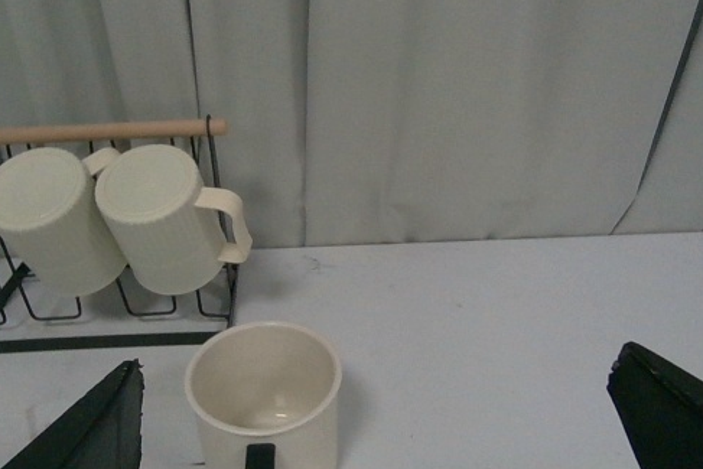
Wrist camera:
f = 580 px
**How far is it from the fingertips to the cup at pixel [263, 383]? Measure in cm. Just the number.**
31.8

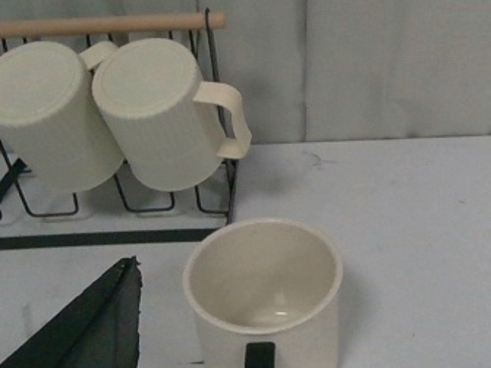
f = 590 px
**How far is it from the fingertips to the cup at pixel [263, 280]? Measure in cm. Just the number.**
31.9

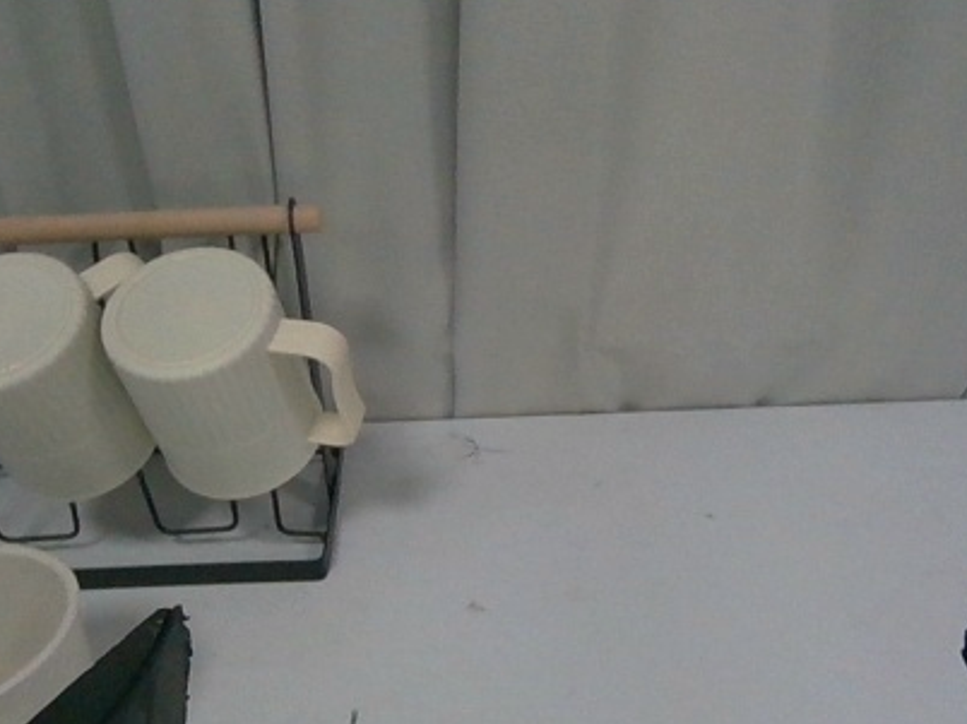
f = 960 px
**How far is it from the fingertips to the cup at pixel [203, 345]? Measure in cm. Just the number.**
31.6

